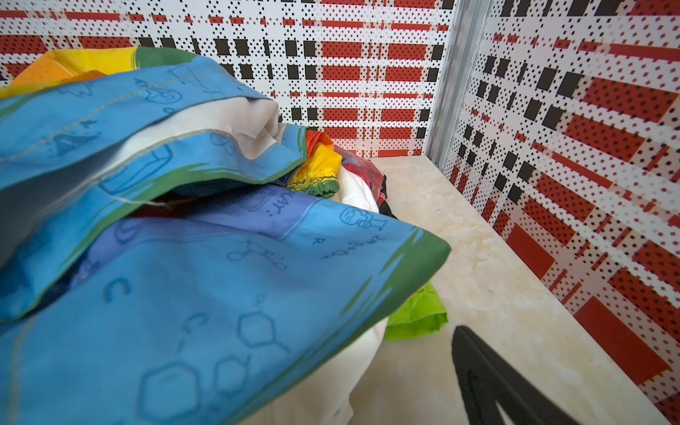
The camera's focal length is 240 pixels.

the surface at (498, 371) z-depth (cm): 6.7
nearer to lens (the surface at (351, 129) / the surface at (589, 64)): surface at (589, 64)
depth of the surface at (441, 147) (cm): 49.6
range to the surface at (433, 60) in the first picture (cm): 43.1
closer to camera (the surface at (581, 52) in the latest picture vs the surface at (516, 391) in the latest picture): surface at (516, 391) in the latest picture
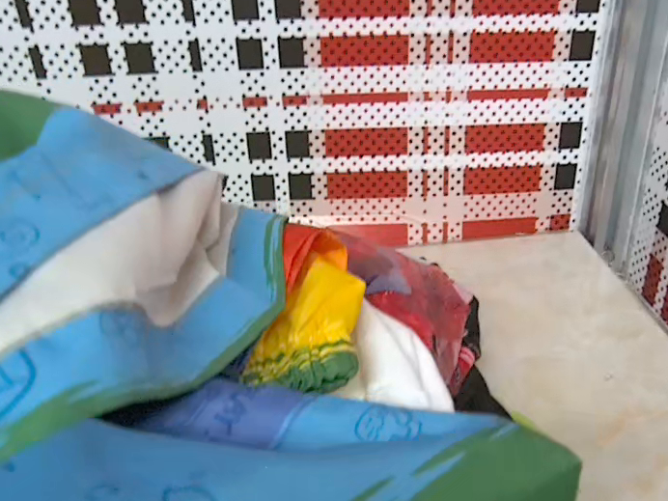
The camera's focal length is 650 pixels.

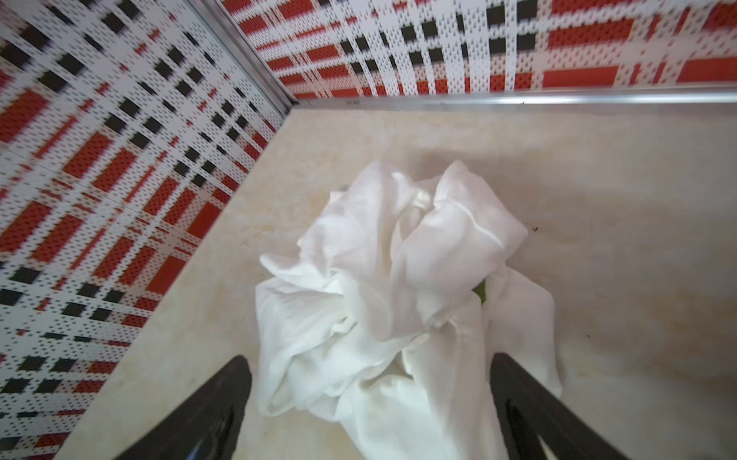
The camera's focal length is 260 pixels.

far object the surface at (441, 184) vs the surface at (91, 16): surface at (91, 16)
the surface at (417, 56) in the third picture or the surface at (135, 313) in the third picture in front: surface at (417, 56) in the third picture
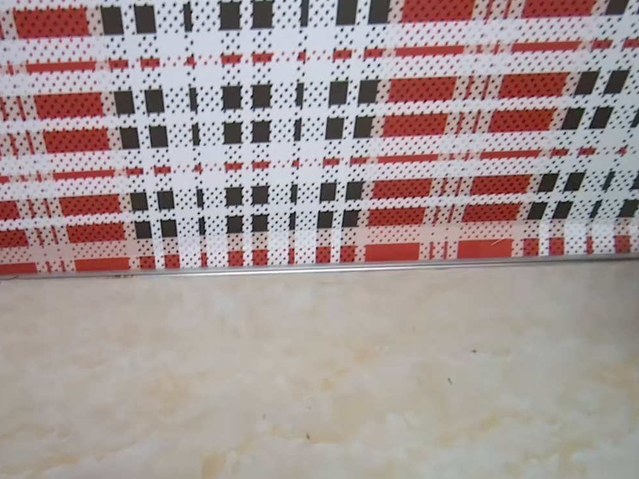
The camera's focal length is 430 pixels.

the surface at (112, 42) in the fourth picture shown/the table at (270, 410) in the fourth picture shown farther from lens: surface at (112, 42) in the fourth picture shown
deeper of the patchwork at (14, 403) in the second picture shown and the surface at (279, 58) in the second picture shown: surface at (279, 58) in the second picture shown
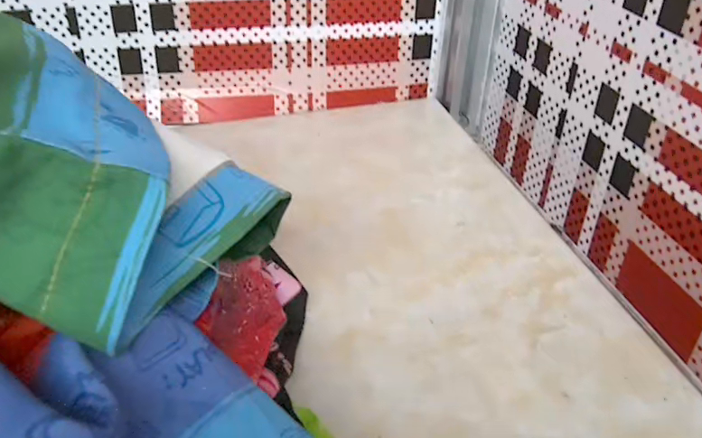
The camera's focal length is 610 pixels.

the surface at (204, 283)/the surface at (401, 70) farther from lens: surface at (401, 70)
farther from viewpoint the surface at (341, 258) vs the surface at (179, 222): surface at (341, 258)
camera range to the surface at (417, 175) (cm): 44.1
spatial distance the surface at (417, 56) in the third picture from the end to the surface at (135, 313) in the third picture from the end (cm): 63.4
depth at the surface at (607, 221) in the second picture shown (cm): 53.6
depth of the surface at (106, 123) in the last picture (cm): 18.3
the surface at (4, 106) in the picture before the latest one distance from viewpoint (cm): 40.4
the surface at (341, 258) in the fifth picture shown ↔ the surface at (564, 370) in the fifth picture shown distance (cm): 13.3
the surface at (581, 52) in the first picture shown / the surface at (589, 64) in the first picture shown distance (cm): 1.6
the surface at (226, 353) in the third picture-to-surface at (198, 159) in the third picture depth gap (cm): 17.9
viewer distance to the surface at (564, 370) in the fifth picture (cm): 30.7
